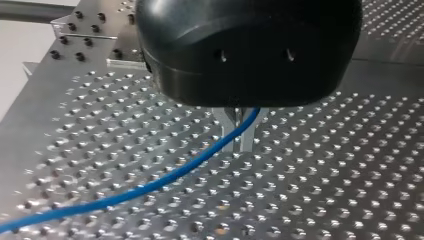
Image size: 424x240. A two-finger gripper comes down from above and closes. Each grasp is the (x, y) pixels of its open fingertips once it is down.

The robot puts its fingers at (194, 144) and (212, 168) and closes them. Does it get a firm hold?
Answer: No

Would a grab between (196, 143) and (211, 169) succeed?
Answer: No

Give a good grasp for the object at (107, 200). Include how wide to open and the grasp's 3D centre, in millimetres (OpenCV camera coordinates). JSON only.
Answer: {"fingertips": [[198, 183], [217, 144]], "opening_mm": 44, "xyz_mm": [-6, 29, 263]}

